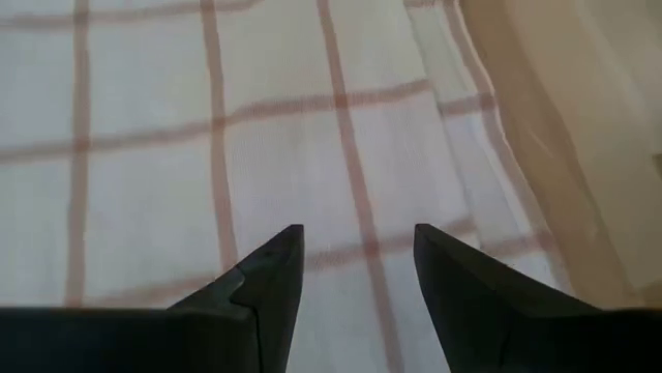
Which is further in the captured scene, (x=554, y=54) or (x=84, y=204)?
(x=554, y=54)

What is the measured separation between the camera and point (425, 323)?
0.14m

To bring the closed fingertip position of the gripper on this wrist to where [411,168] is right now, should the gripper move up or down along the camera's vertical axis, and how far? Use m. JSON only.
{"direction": "up", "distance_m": 0.027}

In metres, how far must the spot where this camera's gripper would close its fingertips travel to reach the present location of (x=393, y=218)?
0.04

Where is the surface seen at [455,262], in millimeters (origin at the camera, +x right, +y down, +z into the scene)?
(29, 18, 79)

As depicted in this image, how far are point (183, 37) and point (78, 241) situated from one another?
0.344 ft

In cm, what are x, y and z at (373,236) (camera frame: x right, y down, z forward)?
(1.8, 2.1, 14.5)

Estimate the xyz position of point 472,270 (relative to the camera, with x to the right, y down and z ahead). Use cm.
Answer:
(3.1, 1.8, 7.3)

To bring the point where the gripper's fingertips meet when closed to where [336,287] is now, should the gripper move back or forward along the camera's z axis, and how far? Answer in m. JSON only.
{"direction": "forward", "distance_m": 0.029}

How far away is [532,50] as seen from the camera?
0.18 metres

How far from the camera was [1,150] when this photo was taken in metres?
0.14

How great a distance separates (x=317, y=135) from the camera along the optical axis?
155 millimetres

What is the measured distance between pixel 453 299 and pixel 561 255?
0.10 metres

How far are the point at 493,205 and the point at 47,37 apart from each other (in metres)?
0.23

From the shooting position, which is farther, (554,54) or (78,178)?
(554,54)

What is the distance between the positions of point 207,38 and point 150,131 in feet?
0.18

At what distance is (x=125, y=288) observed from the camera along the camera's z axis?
0.13 meters

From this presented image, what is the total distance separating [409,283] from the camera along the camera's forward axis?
140 mm

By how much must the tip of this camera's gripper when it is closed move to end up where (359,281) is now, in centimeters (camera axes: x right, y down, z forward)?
(0.1, 2.0, 3.0)

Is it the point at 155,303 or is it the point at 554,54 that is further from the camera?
the point at 554,54

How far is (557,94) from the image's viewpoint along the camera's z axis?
171mm

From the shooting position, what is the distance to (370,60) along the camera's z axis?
0.17 m

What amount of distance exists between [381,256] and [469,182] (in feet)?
0.18

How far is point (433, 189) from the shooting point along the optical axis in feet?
0.50

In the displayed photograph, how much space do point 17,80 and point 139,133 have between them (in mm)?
63
